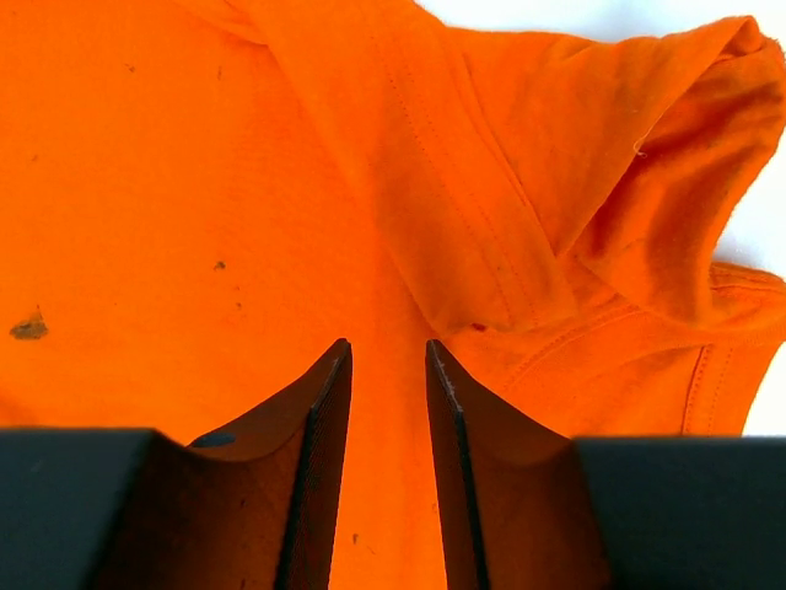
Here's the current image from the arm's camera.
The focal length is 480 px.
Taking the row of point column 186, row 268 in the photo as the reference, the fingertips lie below it.
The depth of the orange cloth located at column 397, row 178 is 173 mm.
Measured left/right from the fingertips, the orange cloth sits 3 mm to the right.
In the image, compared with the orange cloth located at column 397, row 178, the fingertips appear lower.
